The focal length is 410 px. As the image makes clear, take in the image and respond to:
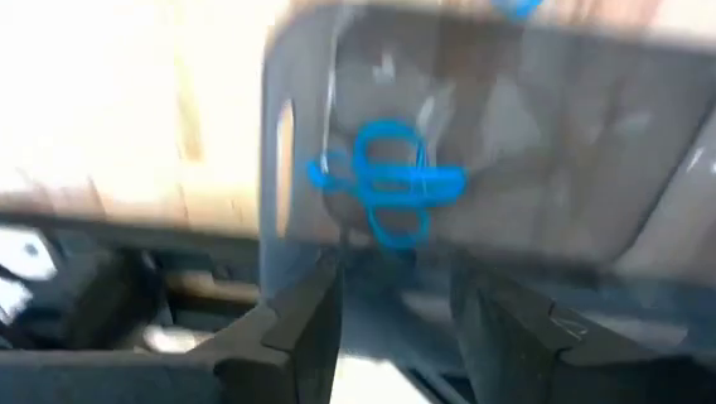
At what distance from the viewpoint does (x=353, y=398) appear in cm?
32.6

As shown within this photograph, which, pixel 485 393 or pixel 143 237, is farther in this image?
pixel 143 237

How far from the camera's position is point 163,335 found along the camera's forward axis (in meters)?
0.28

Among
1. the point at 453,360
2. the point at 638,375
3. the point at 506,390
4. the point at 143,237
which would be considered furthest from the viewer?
the point at 143,237

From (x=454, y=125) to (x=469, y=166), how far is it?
24 millimetres

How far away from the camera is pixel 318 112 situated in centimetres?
20.5

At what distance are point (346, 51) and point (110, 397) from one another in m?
0.18

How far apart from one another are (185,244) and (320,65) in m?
0.13

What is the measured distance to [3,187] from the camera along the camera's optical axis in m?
0.24

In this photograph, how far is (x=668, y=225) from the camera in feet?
0.74

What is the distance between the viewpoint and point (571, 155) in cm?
20.7

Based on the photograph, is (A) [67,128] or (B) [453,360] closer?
(B) [453,360]

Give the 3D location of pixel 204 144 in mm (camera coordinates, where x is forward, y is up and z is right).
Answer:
(220, 31, -83)

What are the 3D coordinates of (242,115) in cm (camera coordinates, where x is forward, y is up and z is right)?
(21.0, 4.5, -5.9)

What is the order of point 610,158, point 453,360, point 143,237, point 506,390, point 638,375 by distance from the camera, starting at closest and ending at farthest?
point 638,375 < point 506,390 < point 453,360 < point 610,158 < point 143,237

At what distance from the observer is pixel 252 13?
0.18 metres

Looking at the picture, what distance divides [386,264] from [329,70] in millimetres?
117

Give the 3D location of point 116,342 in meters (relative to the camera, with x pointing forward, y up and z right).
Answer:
(0.212, -0.073, -0.126)

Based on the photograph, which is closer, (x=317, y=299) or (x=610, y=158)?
(x=317, y=299)

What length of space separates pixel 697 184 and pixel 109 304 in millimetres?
313

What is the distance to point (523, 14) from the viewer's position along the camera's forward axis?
0.574ft

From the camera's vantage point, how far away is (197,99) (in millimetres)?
207

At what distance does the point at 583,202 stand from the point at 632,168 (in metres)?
0.03
